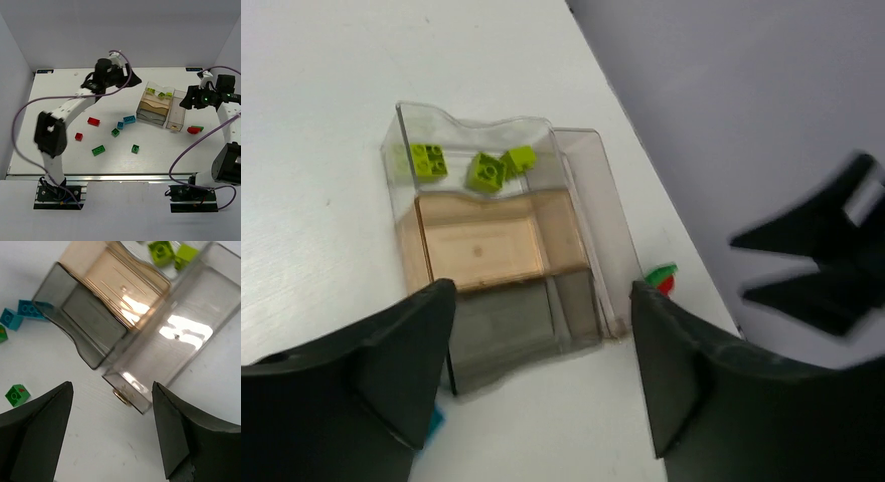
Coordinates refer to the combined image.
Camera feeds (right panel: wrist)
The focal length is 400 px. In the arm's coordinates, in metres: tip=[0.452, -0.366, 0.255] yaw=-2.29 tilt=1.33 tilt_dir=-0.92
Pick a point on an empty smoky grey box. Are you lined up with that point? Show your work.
Empty smoky grey box: at (511, 337)
Where the gripper would land if lowered straight down: (376, 347)
Error right in the image ≈ 0.126 m
Error up in the image ≈ 0.019 m
Image right, in the arm's axes = (cos(yaw), sin(yaw)) = (cos(-2.29), sin(-2.29)) = (-0.659, -0.752)
Image up, in the arm's axes = (-sin(yaw), cos(yaw)) = (0.752, -0.659)
Move = error right * image right + error up * image up = 0.126 * (-0.659, -0.752) + 0.019 * (0.752, -0.659) = (-0.069, -0.107) m
Goal = tip + move = (0.452, -0.366) + (-0.069, -0.107) = (0.383, -0.473) m
Distance to move = sqrt((-0.069)^2 + (-0.107)^2) = 0.127 m
Lined up (within 0.02 m)? 0.127 >= 0.02, so no
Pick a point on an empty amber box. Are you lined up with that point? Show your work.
Empty amber box: at (482, 242)
Where the gripper would land if lowered straight down: (376, 347)
Error right in the image ≈ 0.084 m
Error up in the image ≈ 0.111 m
Image right, in the arm's axes = (cos(yaw), sin(yaw)) = (cos(-2.29), sin(-2.29)) = (-0.659, -0.752)
Image up, in the arm's axes = (-sin(yaw), cos(yaw)) = (0.752, -0.659)
Move = error right * image right + error up * image up = 0.084 * (-0.659, -0.752) + 0.111 * (0.752, -0.659) = (0.028, -0.136) m
Goal = tip + move = (0.452, -0.366) + (0.028, -0.136) = (0.480, -0.502) m
Distance to move = sqrt(0.028^2 + (-0.136)^2) = 0.139 m
Lined up (within 0.02 m)? 0.139 >= 0.02, so no
